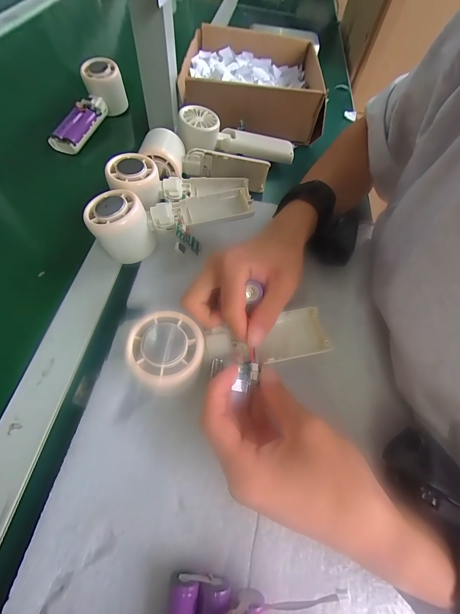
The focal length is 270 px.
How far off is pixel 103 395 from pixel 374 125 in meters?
0.38

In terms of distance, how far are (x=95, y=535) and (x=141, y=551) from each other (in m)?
0.03

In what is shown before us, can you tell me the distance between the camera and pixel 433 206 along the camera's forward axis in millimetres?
206

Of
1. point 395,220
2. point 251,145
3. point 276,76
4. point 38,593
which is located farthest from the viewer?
point 276,76

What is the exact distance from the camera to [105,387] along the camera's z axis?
0.733 feet

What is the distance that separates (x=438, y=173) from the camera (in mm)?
205

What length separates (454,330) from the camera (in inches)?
7.03

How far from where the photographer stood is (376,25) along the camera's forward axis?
538 mm

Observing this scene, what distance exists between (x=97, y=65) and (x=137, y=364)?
0.46 meters

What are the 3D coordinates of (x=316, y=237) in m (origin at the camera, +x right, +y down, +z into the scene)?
(0.090, -0.072, 0.279)

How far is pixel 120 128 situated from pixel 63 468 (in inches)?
19.63

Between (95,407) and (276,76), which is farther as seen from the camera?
(276,76)

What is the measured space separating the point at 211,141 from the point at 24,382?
13.82 inches

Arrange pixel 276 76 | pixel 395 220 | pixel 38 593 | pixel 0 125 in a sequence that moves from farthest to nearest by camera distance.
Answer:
pixel 0 125, pixel 276 76, pixel 395 220, pixel 38 593

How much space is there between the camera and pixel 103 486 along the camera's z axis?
19.0 centimetres

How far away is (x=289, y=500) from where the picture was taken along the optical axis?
0.454ft

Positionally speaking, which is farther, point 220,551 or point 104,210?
point 104,210

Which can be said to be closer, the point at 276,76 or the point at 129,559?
the point at 129,559

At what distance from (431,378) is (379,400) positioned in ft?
0.20

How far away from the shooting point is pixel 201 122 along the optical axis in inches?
13.64

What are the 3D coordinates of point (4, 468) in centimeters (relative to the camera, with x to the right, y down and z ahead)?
(-16.8, 12.0, 19.9)

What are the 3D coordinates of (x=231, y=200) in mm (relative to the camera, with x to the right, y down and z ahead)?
(2, -120, 304)

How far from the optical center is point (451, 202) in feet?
0.63
